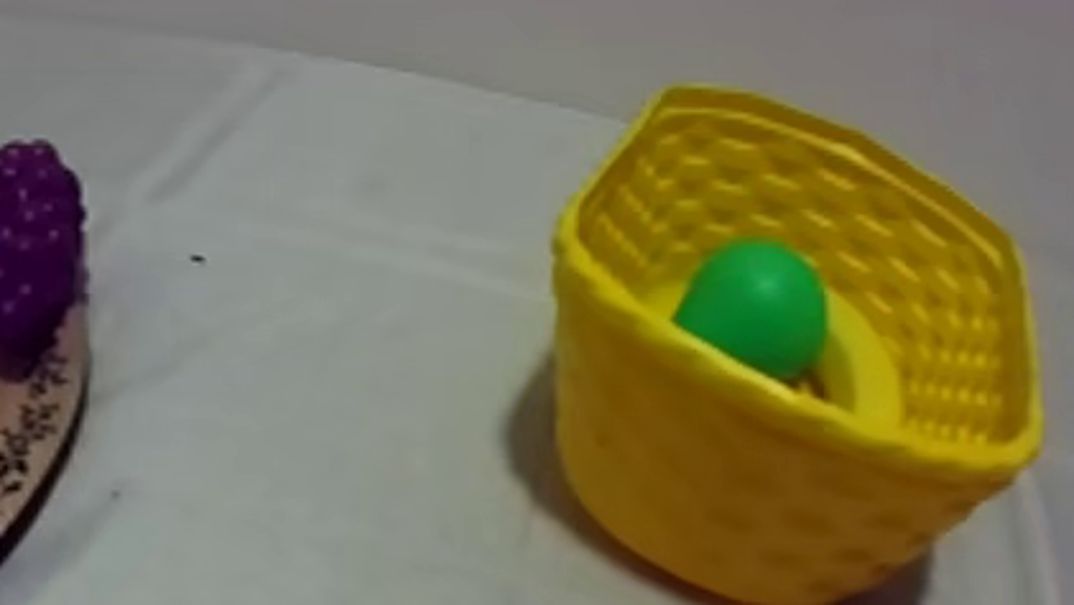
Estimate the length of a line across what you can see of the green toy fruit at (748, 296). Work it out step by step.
Real size ≈ 6.2 cm
Opposite edges: (698, 271), (825, 335)
Size in pixels = √((825 - 698)² + (335 - 271)²) = 142 px
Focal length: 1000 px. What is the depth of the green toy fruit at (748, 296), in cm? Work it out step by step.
Depth = focal length × real size / size in pixels = 1000 × 6.2 / 142 = 43.7 cm
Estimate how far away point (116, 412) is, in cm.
36.4
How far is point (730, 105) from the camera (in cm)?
42.2
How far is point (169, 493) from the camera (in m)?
0.34
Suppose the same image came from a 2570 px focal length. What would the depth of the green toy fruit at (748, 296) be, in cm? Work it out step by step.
Depth = focal length × real size / size in pixels = 2570 × 6.2 / 142 = 112.2 cm
